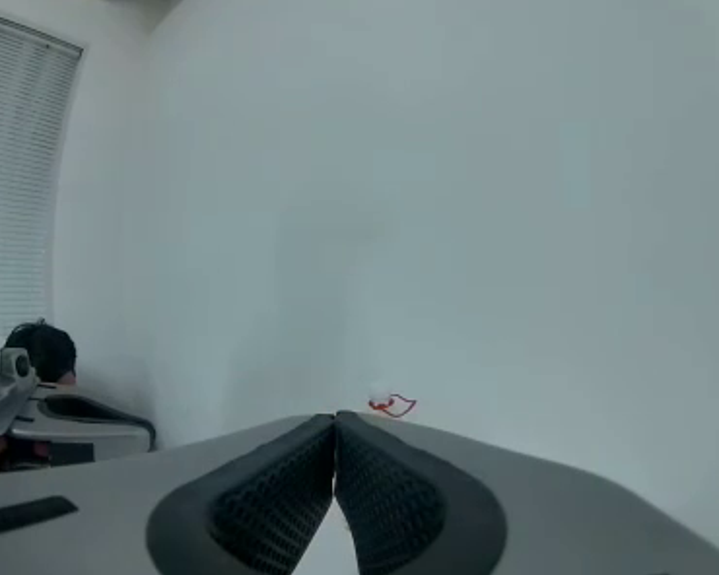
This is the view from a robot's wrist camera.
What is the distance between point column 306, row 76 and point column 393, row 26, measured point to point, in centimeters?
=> 23.1 cm.
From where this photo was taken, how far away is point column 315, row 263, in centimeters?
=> 57.4 cm.
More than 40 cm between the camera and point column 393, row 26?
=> Yep.
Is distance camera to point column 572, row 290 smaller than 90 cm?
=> Yep.
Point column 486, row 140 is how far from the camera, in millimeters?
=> 433 mm.
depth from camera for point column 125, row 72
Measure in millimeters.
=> 1078 mm.
